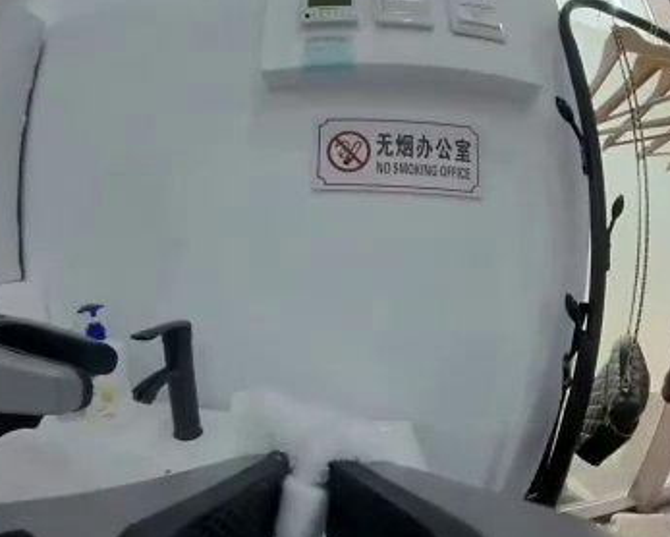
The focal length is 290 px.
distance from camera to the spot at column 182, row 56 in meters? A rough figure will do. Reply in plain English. Roughly 0.44 metres from the viewpoint.
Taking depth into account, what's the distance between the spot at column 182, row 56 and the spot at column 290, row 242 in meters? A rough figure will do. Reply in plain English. They're about 0.40 metres apart.
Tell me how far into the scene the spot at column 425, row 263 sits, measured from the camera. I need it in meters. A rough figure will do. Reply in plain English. Around 0.43 metres.
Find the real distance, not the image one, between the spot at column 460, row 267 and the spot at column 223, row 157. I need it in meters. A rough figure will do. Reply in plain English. Around 0.41 metres.
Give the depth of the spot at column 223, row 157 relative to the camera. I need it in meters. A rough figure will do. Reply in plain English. Roughly 0.45 metres from the viewpoint.
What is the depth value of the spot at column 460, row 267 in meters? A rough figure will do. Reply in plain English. Roughly 0.43 metres.
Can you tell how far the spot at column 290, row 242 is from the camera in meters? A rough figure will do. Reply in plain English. About 0.44 metres from the camera.
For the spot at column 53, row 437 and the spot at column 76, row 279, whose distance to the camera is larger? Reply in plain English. The farther one is the spot at column 76, row 279.
